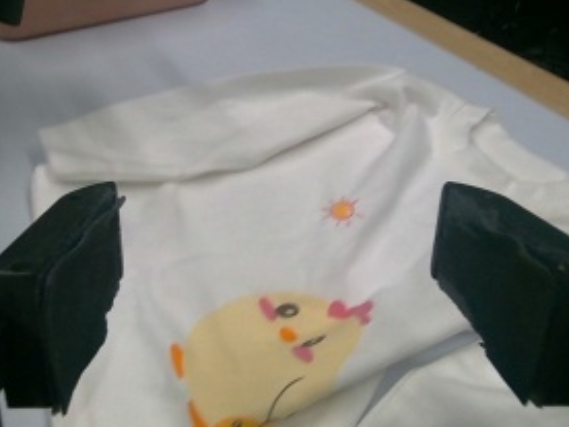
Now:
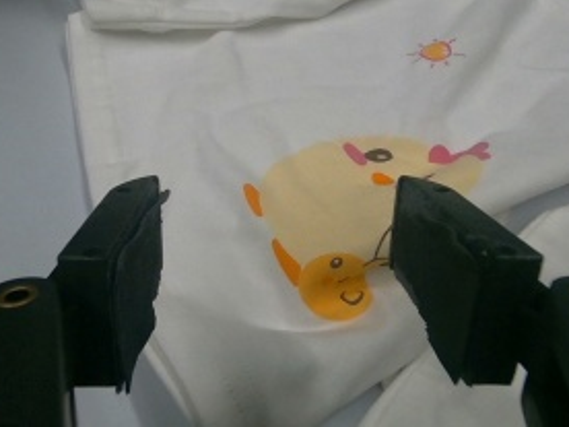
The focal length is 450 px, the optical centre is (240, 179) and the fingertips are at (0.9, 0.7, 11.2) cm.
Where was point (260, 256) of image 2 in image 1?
[178, 419]
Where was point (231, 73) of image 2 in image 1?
[172, 226]
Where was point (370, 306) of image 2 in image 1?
out of view
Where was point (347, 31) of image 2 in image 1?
[272, 185]
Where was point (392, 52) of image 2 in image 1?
[308, 208]
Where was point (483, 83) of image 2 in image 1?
[378, 241]
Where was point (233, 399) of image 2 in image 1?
out of view
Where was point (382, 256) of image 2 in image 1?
[275, 417]
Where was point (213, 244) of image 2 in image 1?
[139, 404]
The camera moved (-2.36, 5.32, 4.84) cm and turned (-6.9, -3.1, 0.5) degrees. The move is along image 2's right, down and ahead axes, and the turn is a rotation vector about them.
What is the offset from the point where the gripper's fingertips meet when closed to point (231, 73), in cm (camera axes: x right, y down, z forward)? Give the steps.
Same point in image 1: (172, 226)
Lens distortion: small
Without the rotation = (172, 226) rotated by (6.9, 3.1, -0.5) degrees = (197, 172)
Parallax in y = 172 - 73 = 99 px
Pixels from centre = 172 - 179 = -7 px
Depth = (focal length · move down - pixels from centre · move ahead) / parallax = (450 · 5.32 - (-7) · 4.84) / 99 = (2394 - (-33.88)) / 99 = 2427.88 / 99 = 24.5 cm
Right of the camera = (x - centre x) · depth / focal length = (231 - 240) · 24.5 / 450 = -0.5 cm
Down from the camera = (y - centre y) · depth / focal length = (73 - 179) · 24.5 / 450 = -5.8 cm
Offset = (right, down, depth) - fingertips = (-0.5, -5.8, 24.5) - (0.9, 0.7, 11.2) = (-1.4, -6.5, 13.3) cm
Is that point where the fingertips would close? no
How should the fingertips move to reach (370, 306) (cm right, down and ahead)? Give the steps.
Same point in image 1: out of view, so can't triangulate
Depth by eye ≈ 15.7 cm
Right of the camera = (x - centre x) · depth / focal length = (370 - 240) · 15.7 / 450 = 4.5 cm
Down from the camera = (y - centre y) · depth / focal length = (306 - 179) · 15.7 / 450 = 4.4 cm
Offset = (right, down, depth) - fingertips = (4.5, 4.4, 15.7) - (0.9, 0.7, 11.2) = (3.6, 3.7, 4.5) cm
Is that point where the fingertips would close? no
